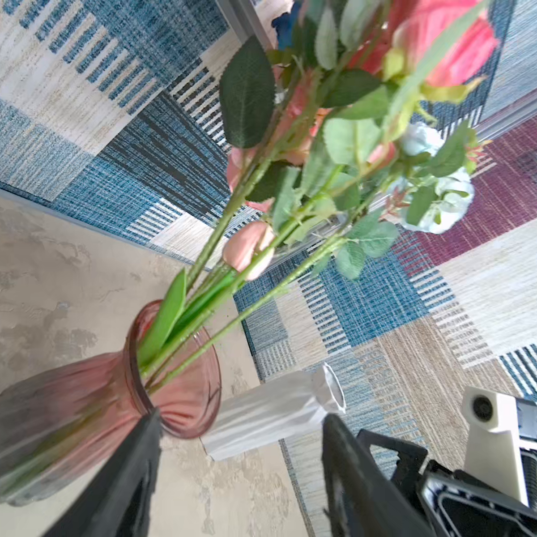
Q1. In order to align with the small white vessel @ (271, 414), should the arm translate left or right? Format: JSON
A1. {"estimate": "right"}

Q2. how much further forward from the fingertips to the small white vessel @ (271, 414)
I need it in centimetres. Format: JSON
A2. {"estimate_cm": 25.3}

